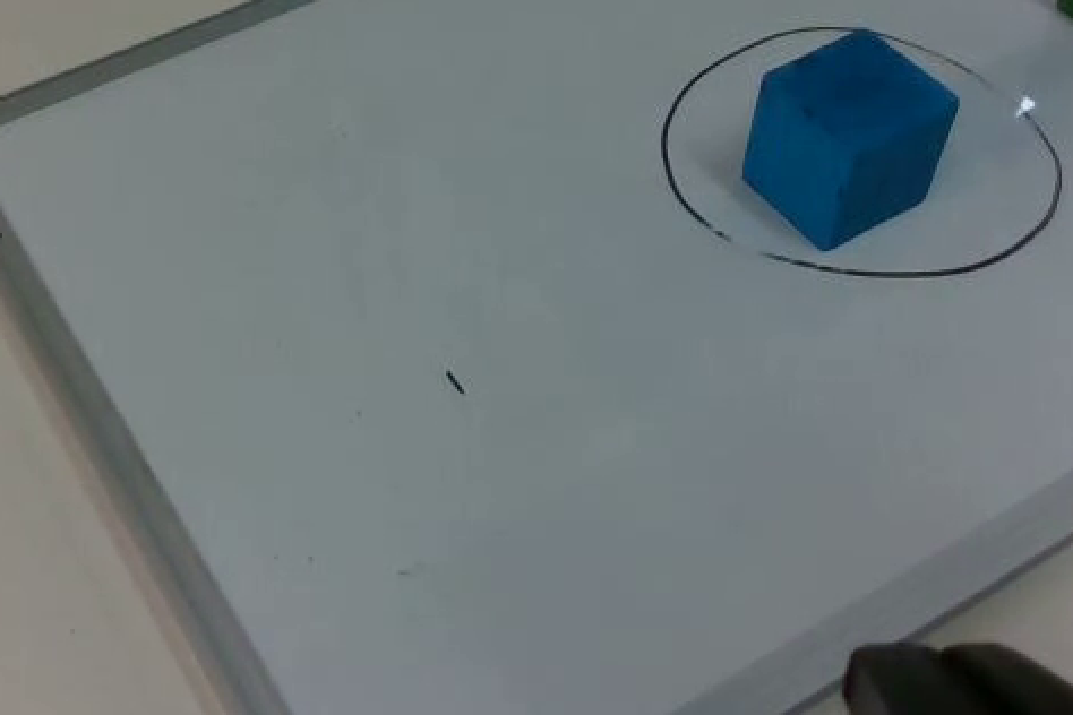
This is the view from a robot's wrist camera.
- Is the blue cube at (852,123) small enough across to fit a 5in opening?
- Yes
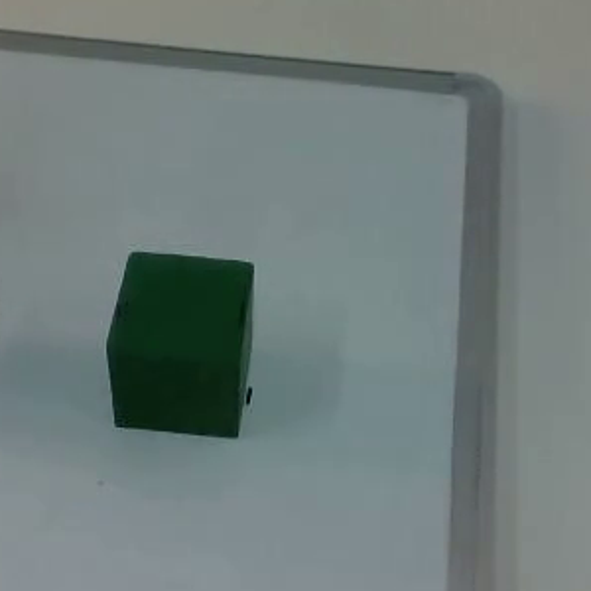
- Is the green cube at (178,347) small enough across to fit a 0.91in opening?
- No
